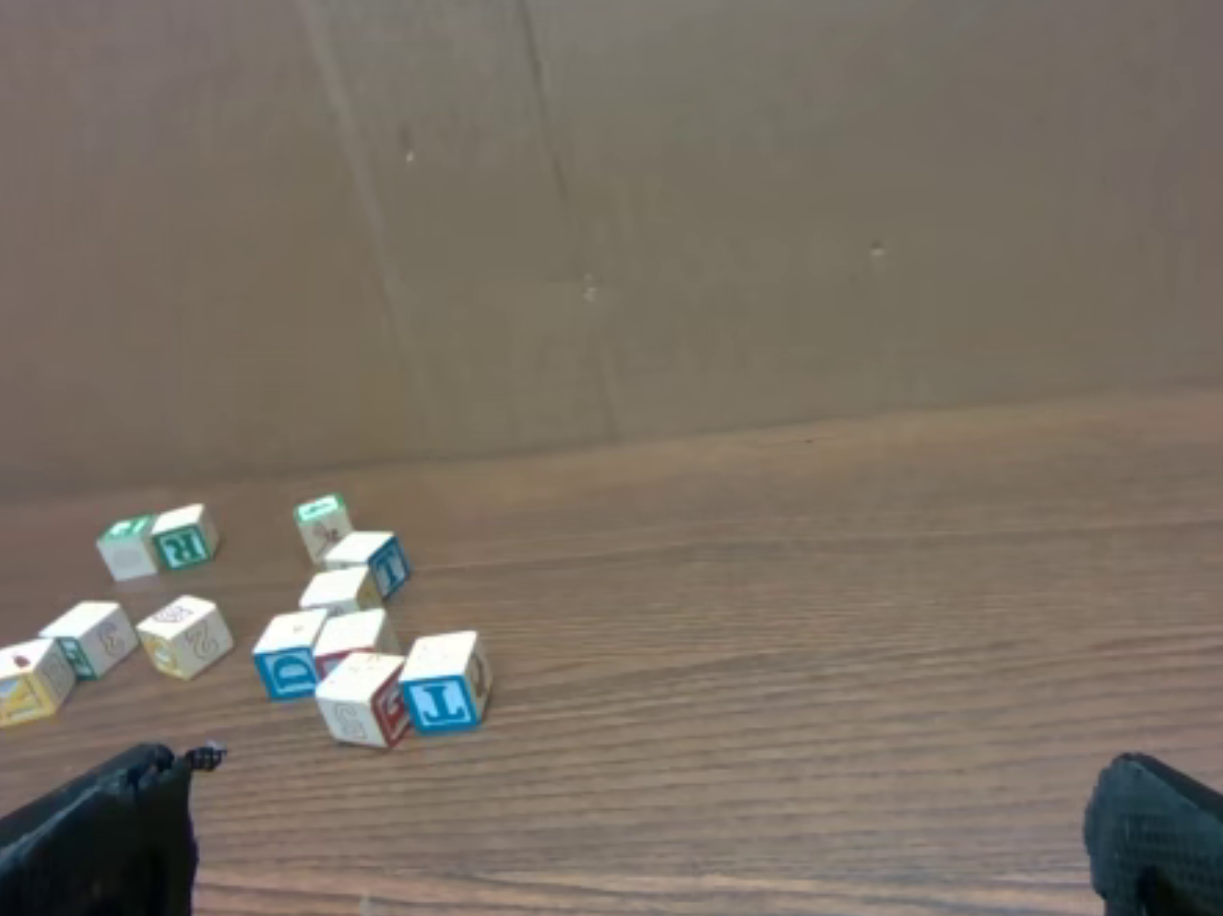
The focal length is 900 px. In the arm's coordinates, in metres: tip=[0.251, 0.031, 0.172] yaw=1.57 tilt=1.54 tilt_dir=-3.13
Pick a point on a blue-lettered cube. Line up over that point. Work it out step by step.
Blue-lettered cube: at (444, 679)
Spot straight below the gripper: below the image
Offset right in the image ~ -0.125 m
Offset up in the image ~ 0.234 m
Image right, in the arm's axes = (cos(yaw), sin(yaw)) = (cos(1.57), sin(1.57)) = (0.001, 1.000)
Image up, in the arm's axes = (-sin(yaw), cos(yaw)) = (-1.000, 0.001)
Move = offset right * image right + offset up * image up = -0.125 * (0.001, 1.000) + 0.234 * (-1.000, 0.001) = (-0.234, -0.125) m
Goal = tip + move = (0.251, 0.031) + (-0.234, -0.125) = (0.017, -0.094) m
Length of the move = sqrt((-0.234)**2 + (-0.125)**2) = 0.265 m
Lined up already (within 0.02 m)? 0.265 >= 0.02, so no
